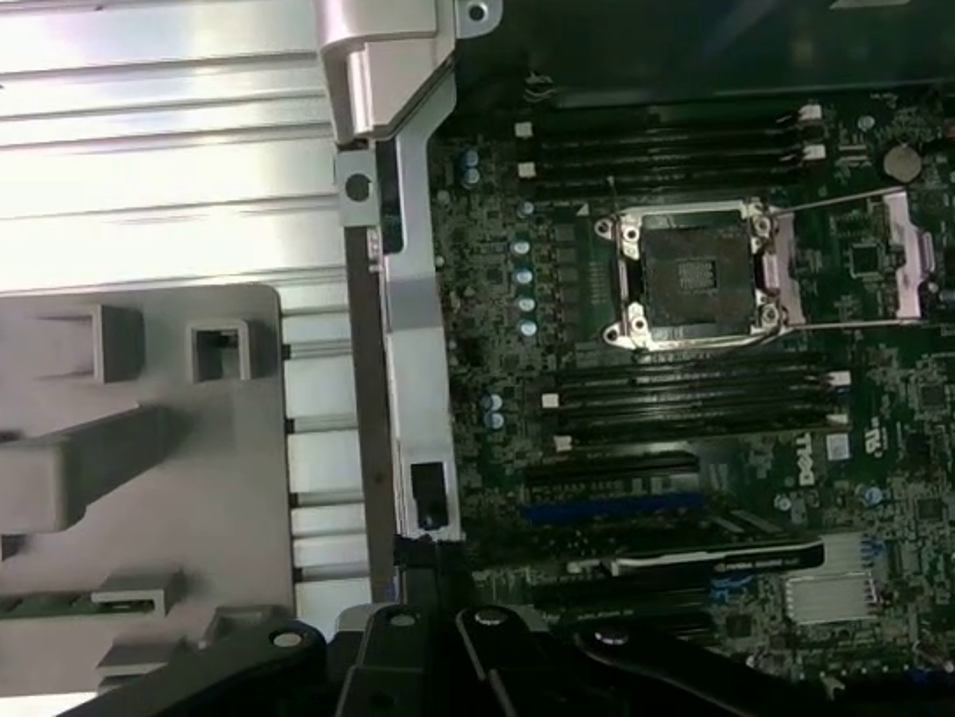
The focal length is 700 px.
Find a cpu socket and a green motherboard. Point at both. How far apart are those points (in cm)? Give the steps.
Cpu socket: at (687, 259), depth ≈ 36.0 cm
Green motherboard: at (699, 296), depth ≈ 36.0 cm
Offset across the image ≈ 2.0 cm
Depth offset = 36.0 − 36.0 = 0.0 cm
Straight-line distance = √(offset across the image² + depth offset²) = √(2.0² + 0.0²) = 2.0 cm
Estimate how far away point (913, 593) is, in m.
0.36
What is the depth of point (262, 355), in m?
0.37
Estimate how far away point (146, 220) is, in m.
0.38
